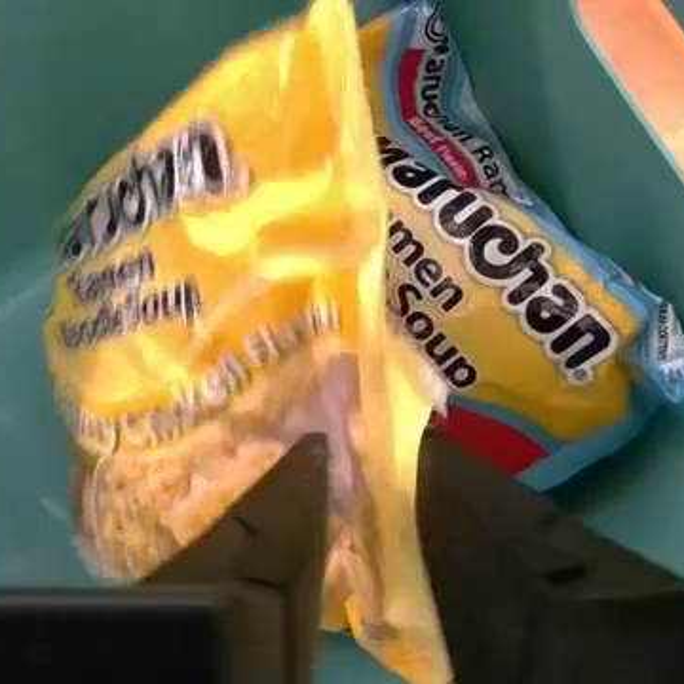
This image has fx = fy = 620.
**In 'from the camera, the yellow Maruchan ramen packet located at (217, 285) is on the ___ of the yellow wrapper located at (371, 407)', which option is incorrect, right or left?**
right

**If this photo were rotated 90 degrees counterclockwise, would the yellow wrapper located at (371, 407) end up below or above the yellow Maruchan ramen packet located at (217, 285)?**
above

